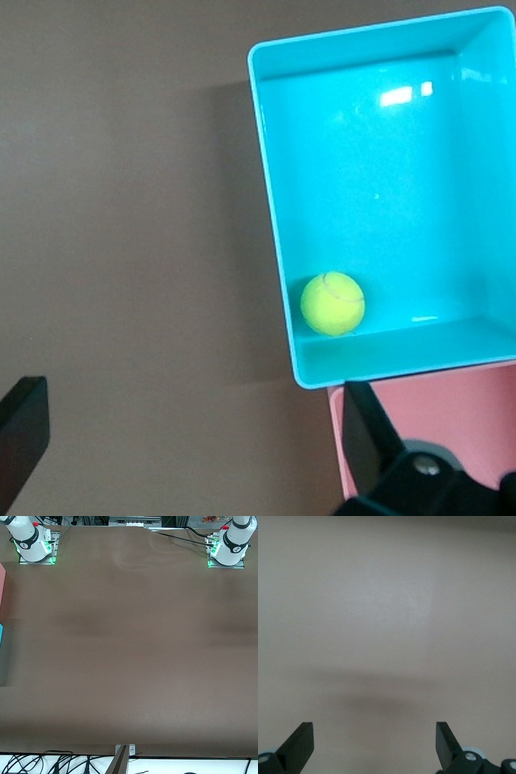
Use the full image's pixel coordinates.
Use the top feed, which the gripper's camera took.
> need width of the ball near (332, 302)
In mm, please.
The width of the ball near (332, 302) is 66 millimetres.
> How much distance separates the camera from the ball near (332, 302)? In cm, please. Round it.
The camera is separated from the ball near (332, 302) by 51 centimetres.
